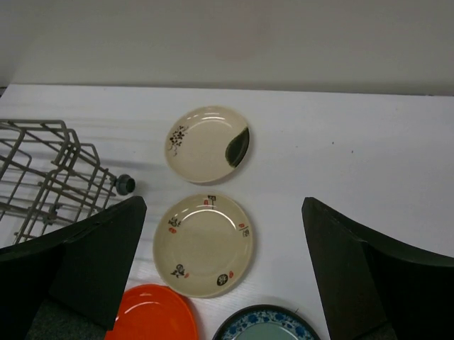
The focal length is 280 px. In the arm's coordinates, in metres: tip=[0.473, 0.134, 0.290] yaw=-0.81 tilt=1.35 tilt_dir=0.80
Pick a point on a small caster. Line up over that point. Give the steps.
Small caster: at (125, 185)
Spot straight below the gripper: (272, 269)
Error right in the image ~ -0.222 m
Error up in the image ~ 0.129 m
Image right, in the arm's axes = (cos(yaw), sin(yaw)) = (cos(-0.81), sin(-0.81)) = (0.689, -0.724)
Image up, in the arm's axes = (-sin(yaw), cos(yaw)) = (0.724, 0.689)
Move = error right * image right + error up * image up = -0.222 * (0.689, -0.724) + 0.129 * (0.724, 0.689) = (-0.060, 0.250) m
Target = tip + move = (0.473, 0.134) + (-0.060, 0.250) = (0.413, 0.384) m
Distance to move = sqrt((-0.060)**2 + 0.250**2) = 0.257 m
Already lined up (within 0.02 m)? 0.257 >= 0.02, so no
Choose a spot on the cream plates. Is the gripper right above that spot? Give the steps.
Cream plates: at (203, 244)
Spot straight below the gripper: (272, 269)
Error right in the image ~ -0.100 m
Error up in the image ~ 0.039 m
Image right, in the arm's axes = (cos(yaw), sin(yaw)) = (cos(-0.81), sin(-0.81)) = (0.689, -0.724)
Image up, in the arm's axes = (-sin(yaw), cos(yaw)) = (0.724, 0.689)
Move = error right * image right + error up * image up = -0.100 * (0.689, -0.724) + 0.039 * (0.724, 0.689) = (-0.041, 0.099) m
Target = tip + move = (0.473, 0.134) + (-0.041, 0.099) = (0.432, 0.233) m
Distance to move = sqrt((-0.041)**2 + 0.099**2) = 0.107 m
Lined up (within 0.02 m)? 0.107 >= 0.02, so no
